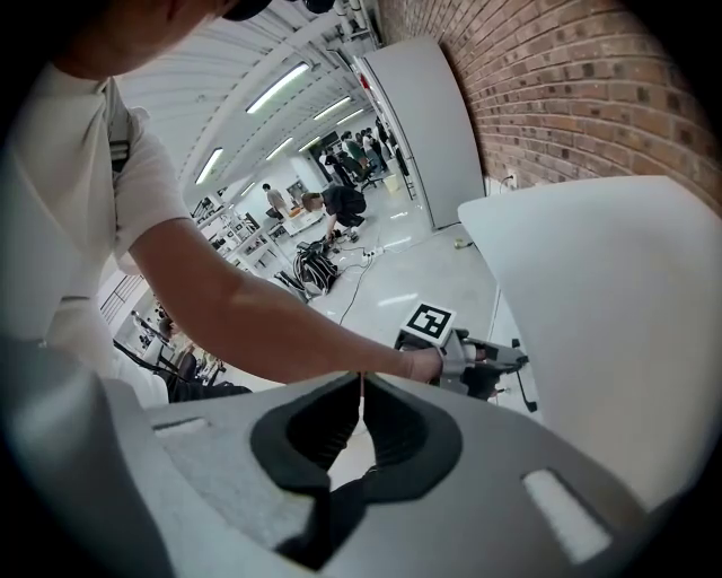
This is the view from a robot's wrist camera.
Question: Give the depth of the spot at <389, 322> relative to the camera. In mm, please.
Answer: 1116 millimeters

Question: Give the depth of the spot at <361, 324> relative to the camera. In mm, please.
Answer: 1220 millimeters

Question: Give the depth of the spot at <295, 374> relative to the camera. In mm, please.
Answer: 171 millimeters

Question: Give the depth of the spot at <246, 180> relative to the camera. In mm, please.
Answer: 4685 millimeters

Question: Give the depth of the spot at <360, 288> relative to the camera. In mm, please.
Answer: 1516 millimeters

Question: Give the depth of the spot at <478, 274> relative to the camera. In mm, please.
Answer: 1018 millimeters

